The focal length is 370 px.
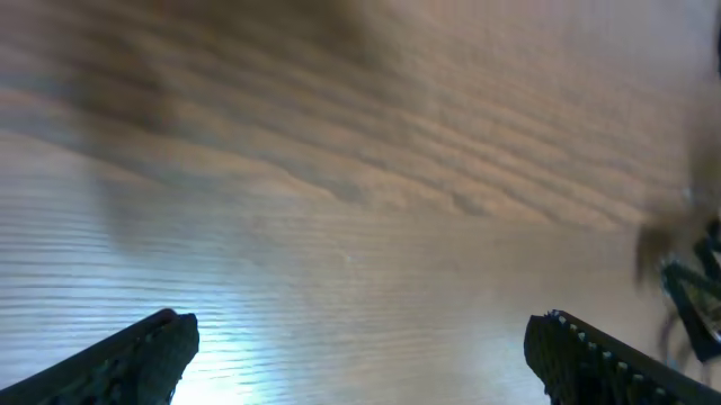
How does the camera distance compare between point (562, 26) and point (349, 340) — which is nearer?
point (349, 340)

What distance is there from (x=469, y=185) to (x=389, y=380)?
0.133 meters

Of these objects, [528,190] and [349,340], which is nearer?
[349,340]

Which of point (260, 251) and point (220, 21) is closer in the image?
point (220, 21)

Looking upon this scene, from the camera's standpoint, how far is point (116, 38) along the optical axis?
140mm

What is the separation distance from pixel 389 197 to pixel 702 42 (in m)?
0.373

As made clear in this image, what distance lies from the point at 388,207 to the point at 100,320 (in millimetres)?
144

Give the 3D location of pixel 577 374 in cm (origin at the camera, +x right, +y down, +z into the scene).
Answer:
(4.3, 3.5, 7.3)

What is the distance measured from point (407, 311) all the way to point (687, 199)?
359mm

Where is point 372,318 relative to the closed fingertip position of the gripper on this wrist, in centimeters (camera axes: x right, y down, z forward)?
(0.6, 3.4, 11.9)

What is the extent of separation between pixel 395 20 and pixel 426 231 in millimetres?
120

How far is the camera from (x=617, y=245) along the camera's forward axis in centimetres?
32.9

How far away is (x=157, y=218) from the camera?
0.155 metres

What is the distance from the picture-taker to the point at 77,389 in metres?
0.058

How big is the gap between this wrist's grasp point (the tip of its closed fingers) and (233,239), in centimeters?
9.8

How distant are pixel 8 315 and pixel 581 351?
0.620 ft

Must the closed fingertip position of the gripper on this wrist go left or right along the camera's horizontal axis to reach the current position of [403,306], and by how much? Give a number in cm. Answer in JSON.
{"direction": "right", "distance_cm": 2.6}

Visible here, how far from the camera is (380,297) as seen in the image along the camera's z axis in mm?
215

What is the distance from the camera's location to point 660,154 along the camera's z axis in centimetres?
34.3

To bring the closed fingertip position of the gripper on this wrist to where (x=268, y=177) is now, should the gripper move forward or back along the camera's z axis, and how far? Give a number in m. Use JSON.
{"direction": "forward", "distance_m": 0.079}

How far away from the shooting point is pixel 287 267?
0.609 feet

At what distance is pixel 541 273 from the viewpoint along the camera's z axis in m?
0.283

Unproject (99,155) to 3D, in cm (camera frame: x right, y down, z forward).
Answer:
(-10.4, -1.9, 14.2)

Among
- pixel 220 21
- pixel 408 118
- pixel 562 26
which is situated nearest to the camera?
pixel 220 21

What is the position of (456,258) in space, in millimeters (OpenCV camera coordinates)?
(61, 36, 239)

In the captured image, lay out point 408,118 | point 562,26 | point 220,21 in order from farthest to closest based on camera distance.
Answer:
point 562,26 → point 408,118 → point 220,21

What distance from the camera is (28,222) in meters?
0.135
